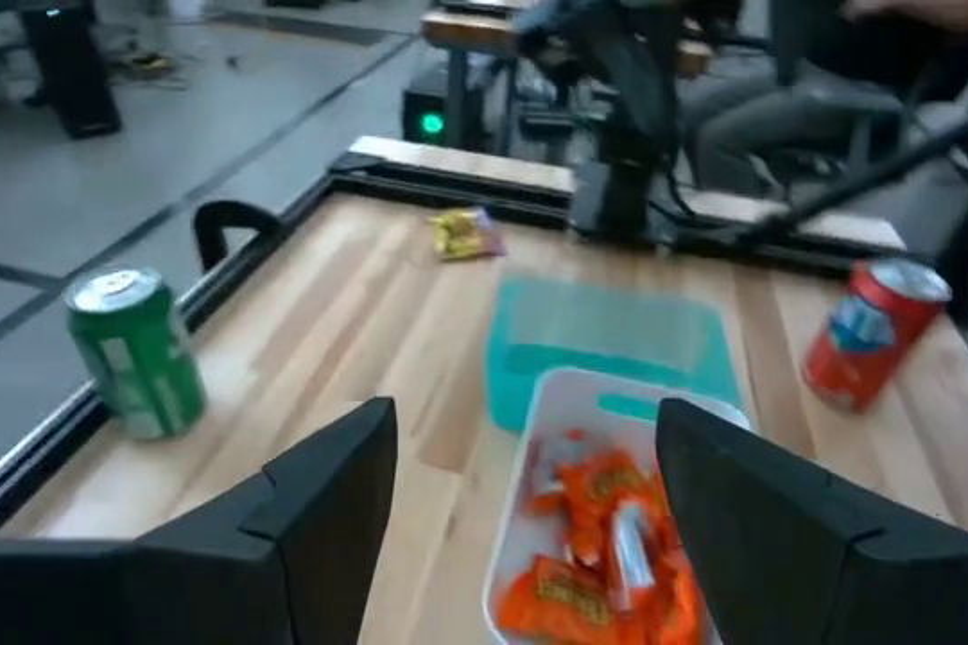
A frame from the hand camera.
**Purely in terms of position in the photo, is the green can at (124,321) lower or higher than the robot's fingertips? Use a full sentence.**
In the photo, the green can at (124,321) appears higher than the robot's fingertips.

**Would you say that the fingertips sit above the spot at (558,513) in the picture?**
Yes.

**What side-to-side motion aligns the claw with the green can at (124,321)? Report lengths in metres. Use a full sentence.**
The lateral move that lines the hand up with the green can at (124,321) is 0.234 m to the left.

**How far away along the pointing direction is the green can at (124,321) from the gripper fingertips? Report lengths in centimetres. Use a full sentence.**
Along the gripper's pointing direction, the green can at (124,321) lies ahead of the fingertips by 24.3 cm.

